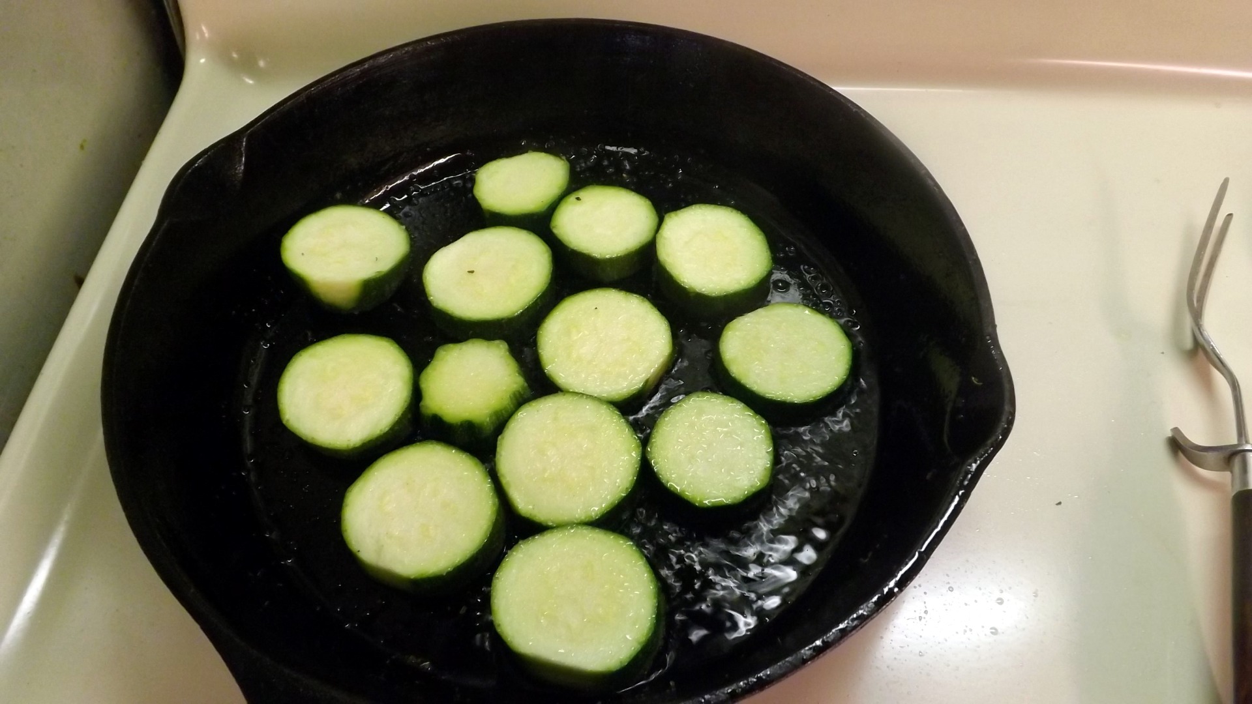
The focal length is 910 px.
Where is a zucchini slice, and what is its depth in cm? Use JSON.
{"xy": [579, 607], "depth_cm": 25.2}
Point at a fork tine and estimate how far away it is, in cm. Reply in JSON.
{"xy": [1206, 259], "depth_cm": 34.5}
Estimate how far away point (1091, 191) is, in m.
0.36
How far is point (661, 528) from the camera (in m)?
0.28
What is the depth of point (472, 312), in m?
0.32
